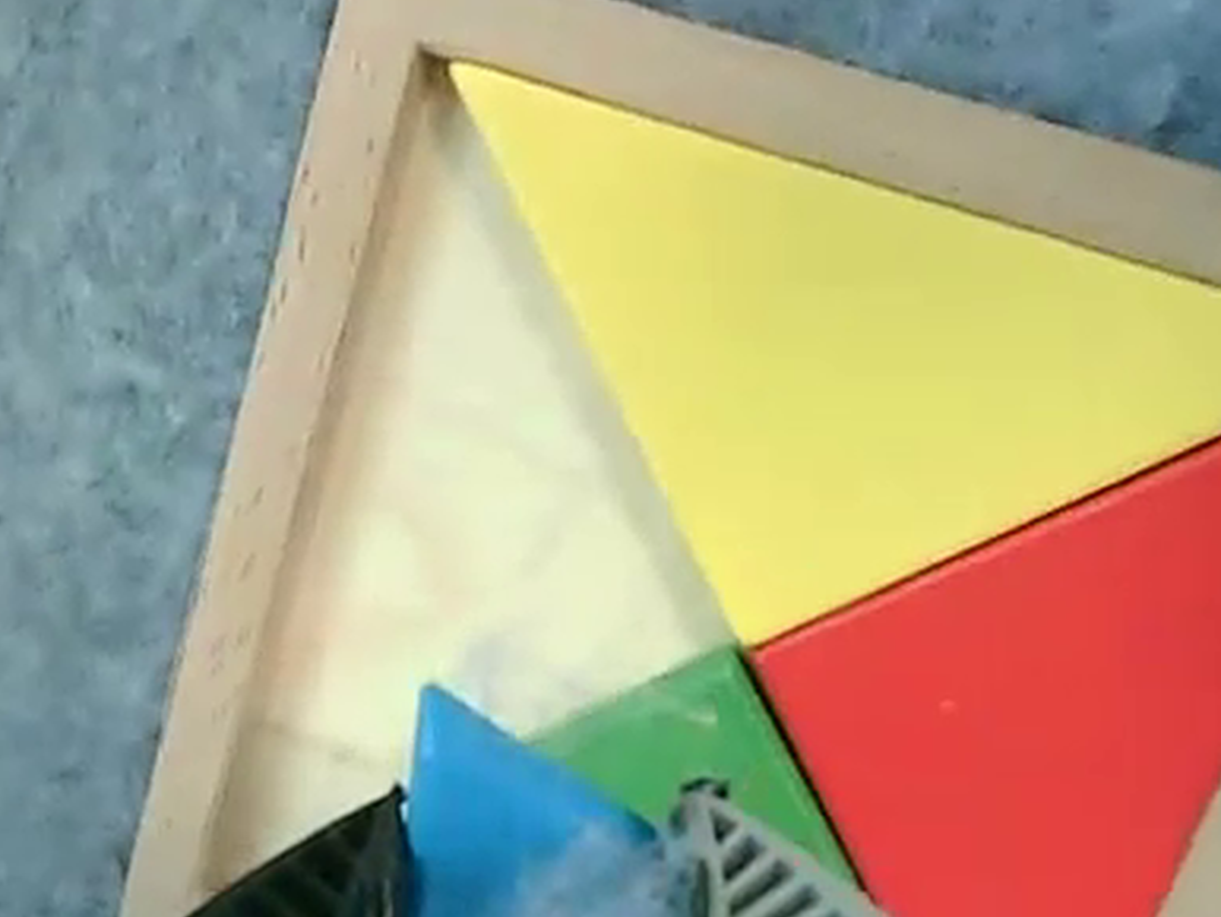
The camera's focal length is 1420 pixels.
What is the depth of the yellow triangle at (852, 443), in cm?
14.0
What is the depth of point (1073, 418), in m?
0.140
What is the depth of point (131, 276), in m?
0.169
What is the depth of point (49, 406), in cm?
17.5
